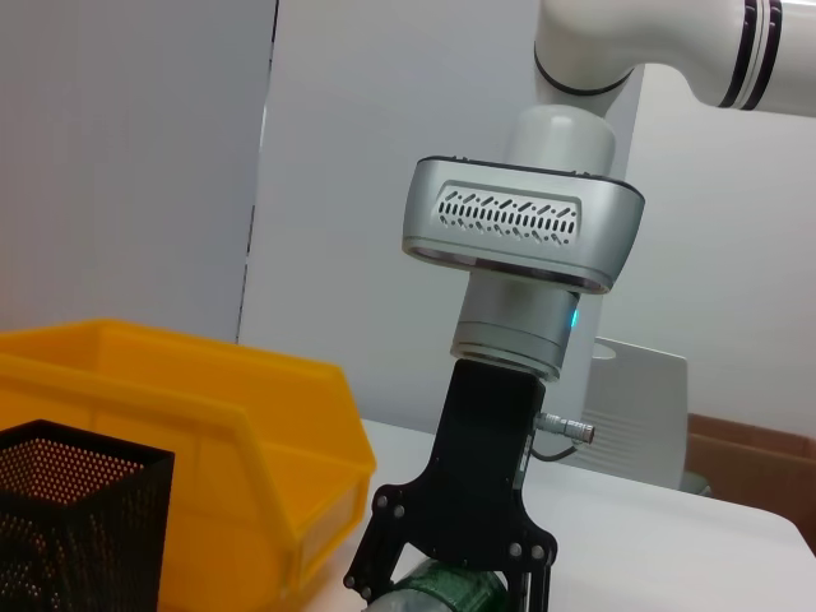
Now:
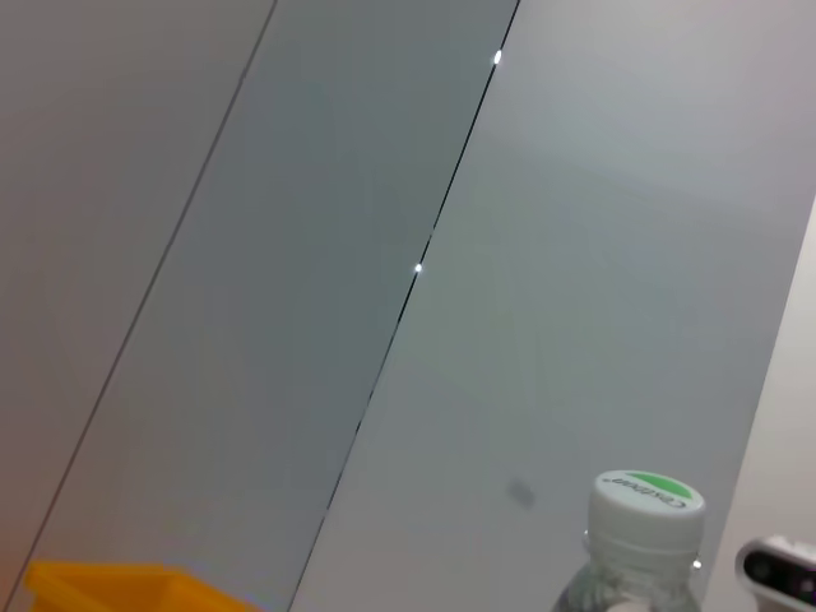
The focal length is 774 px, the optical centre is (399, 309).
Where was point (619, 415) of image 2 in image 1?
[515, 87]
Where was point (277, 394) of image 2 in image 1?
[159, 135]
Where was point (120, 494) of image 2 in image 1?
[22, 262]
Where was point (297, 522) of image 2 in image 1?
[222, 259]
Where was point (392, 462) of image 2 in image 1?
[301, 184]
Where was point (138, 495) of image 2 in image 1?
[42, 260]
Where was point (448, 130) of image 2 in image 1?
out of view
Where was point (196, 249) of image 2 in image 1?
out of view
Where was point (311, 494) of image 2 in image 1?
[228, 230]
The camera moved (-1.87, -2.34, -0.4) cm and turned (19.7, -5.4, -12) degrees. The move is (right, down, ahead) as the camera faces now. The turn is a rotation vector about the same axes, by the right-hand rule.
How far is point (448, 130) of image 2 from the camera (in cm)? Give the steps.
In image 1: out of view, so can't triangulate
Depth by eye ≈ 91.3 cm
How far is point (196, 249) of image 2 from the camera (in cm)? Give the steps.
In image 1: out of view, so can't triangulate
Depth by eye ≈ 57.6 cm
